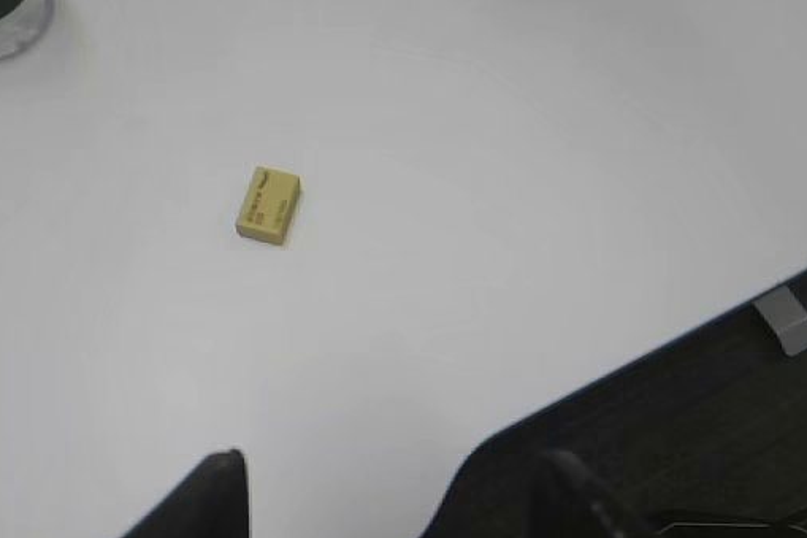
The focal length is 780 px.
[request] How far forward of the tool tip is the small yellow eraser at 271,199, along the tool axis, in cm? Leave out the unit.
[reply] 24.4
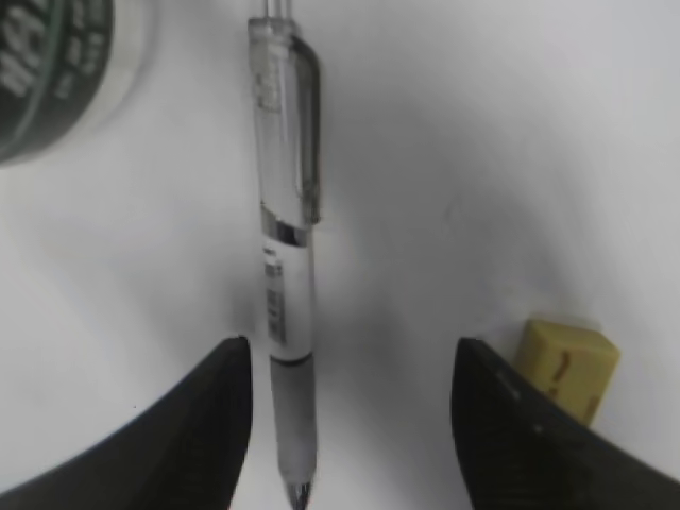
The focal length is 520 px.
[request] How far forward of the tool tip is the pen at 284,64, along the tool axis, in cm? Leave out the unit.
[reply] 2.9
